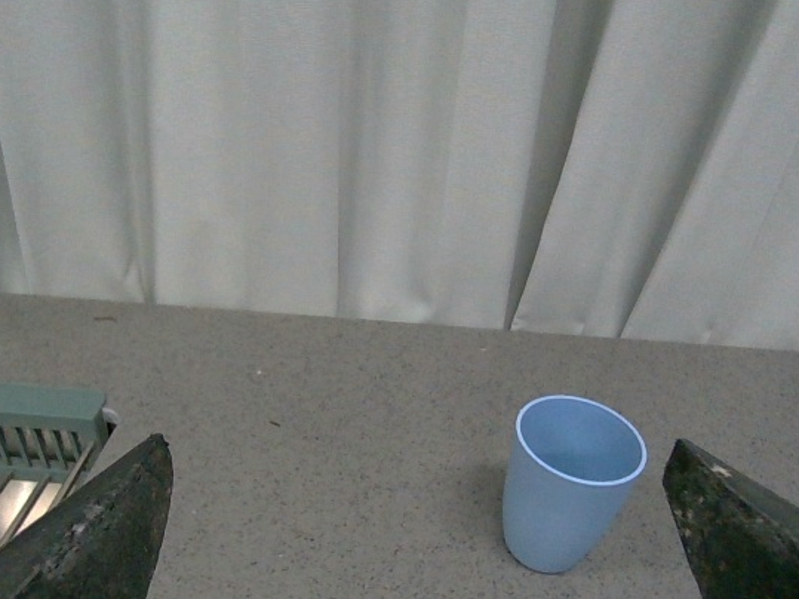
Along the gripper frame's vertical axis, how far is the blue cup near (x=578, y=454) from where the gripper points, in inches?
7.9 down
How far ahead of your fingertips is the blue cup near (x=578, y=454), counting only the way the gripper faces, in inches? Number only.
9.6
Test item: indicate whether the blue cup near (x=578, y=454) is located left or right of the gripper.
right
